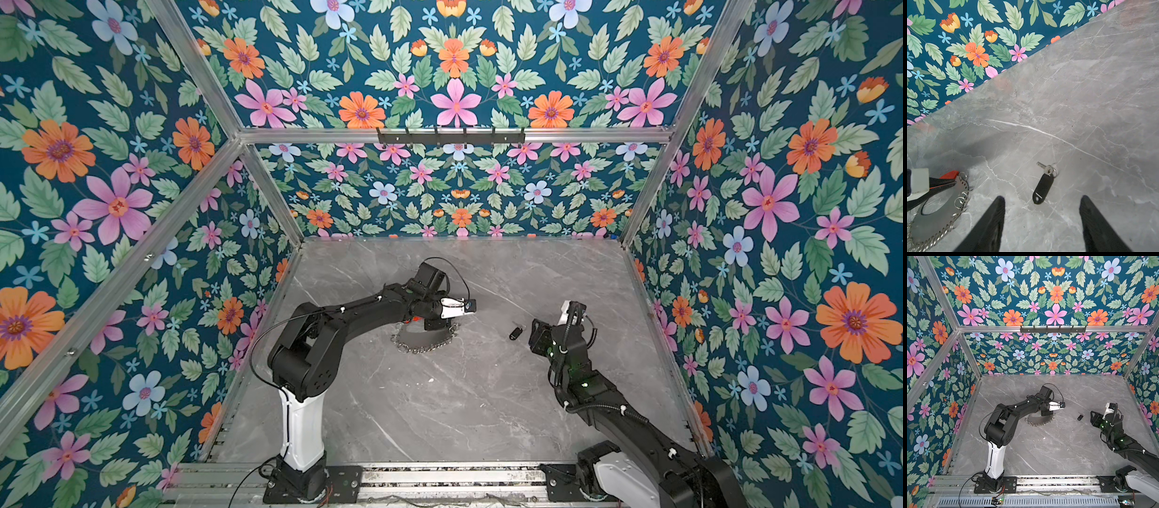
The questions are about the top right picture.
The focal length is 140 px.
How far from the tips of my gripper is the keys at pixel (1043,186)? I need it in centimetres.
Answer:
14.0
